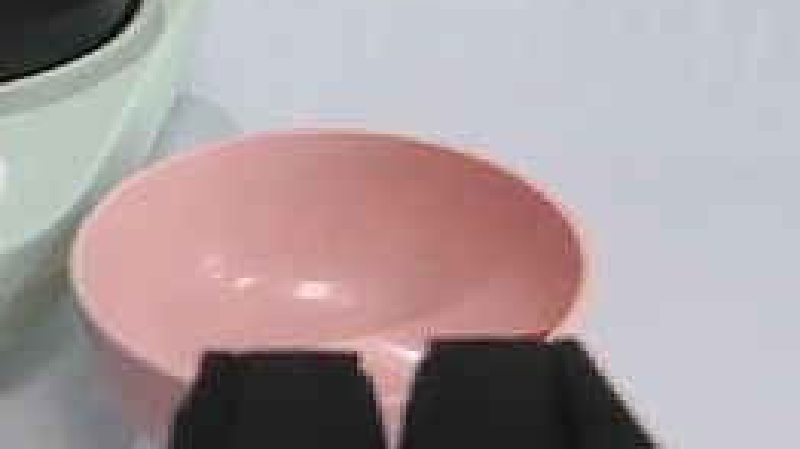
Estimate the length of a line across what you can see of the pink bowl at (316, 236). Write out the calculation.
Physical size ≈ 12.9 cm
Edge pixels: (82, 297), (584, 258)
Size in the image = sqrt((584 - 82)^2 + (297 - 258)^2) = 504 px
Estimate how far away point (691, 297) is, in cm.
48.1
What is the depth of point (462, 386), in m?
0.107
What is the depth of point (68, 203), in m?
0.406
